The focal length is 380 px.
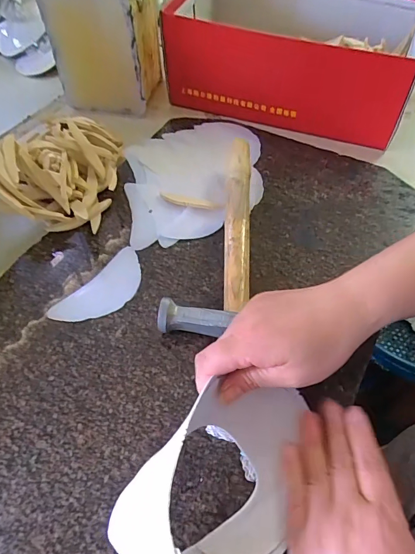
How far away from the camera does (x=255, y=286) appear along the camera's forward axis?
0.36 metres

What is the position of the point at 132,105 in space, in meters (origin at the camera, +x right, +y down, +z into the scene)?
(-0.096, -0.223, 0.575)

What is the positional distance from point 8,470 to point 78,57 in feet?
1.62

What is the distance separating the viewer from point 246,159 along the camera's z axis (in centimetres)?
42.4

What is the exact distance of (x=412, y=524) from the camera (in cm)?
21.7

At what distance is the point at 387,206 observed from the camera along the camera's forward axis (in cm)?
43.2

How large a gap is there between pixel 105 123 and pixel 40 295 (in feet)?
1.07

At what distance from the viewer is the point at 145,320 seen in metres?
0.34

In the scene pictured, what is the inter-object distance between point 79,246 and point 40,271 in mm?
45

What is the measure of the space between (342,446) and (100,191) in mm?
357

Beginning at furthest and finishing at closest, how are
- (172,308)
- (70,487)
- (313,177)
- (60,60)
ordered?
(60,60) > (313,177) > (172,308) > (70,487)

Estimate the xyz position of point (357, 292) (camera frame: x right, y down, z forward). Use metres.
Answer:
(0.106, 0.015, 0.254)

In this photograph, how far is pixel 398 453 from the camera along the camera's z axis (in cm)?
30.7

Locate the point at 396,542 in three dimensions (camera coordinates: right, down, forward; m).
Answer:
(0.108, 0.152, 0.182)

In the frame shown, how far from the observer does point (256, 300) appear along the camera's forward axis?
0.27 m

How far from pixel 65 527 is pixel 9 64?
2.396ft

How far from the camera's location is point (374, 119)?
511 millimetres

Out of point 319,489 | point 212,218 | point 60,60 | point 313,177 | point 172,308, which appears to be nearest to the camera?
point 319,489

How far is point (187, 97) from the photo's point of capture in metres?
0.59

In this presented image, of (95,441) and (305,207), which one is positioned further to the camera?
(305,207)

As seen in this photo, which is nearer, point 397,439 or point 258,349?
point 258,349

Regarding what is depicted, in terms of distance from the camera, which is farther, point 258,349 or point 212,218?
point 212,218

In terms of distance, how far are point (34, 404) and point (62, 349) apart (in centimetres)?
5.0
